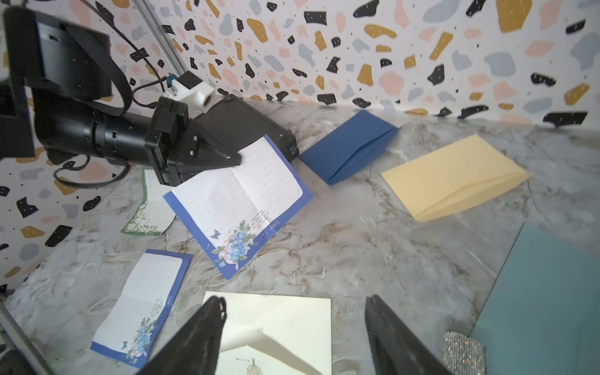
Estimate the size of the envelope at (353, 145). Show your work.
Physical size ≈ 21.4 cm
Opposite edges: (315, 173), (386, 121)
Apparent size = sqrt((386 - 315)^2 + (173 - 121)^2) = 88 px
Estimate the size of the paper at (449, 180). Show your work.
Physical size ≈ 21.6 cm
Opposite edges: (401, 200), (506, 157)
Apparent size = sqrt((506 - 401)^2 + (200 - 157)^2) = 113 px
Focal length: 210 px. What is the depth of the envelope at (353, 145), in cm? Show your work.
Depth = focal length * physical size / apparent size = 210 * 21.4 / 88 = 51.1 cm
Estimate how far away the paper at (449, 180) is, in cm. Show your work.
Depth = focal length * physical size / apparent size = 210 * 21.6 / 113 = 40.1 cm
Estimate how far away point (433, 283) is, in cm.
31.2
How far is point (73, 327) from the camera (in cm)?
38.7
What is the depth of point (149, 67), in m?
0.674
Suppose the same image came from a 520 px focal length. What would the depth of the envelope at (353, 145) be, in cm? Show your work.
Depth = focal length * physical size / apparent size = 520 * 21.4 / 88 = 126.5 cm
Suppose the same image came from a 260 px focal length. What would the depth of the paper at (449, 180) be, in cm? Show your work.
Depth = focal length * physical size / apparent size = 260 * 21.6 / 113 = 49.7 cm
